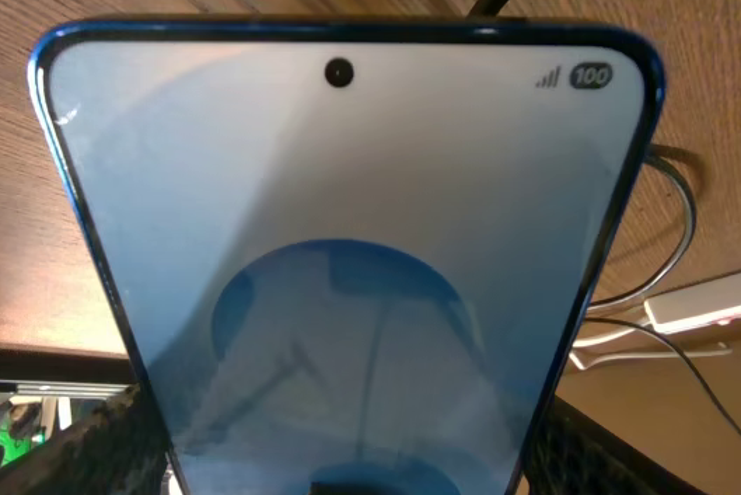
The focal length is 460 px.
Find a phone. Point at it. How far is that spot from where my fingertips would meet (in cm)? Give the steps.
Where the fingertips would meet: pixel (349, 413), depth ≈ 9.5 cm
Phone: pixel (348, 181), depth ≈ 6.0 cm
Ahead = object depth - fingertip depth = 6.0 - 9.5 = -3.5 cm
Right of the fingertips ≈ 0.0 cm
Down from the fingertips ≈ -4.3 cm
Total distance = sqrt(ahead^2 + right^2 + down^2) = sqrt((-3.5)^2 + 0.0^2 + (-4.3)^2) = 5.5 cm
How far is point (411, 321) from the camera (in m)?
0.071
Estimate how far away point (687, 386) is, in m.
0.696
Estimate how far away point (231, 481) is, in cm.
9.6
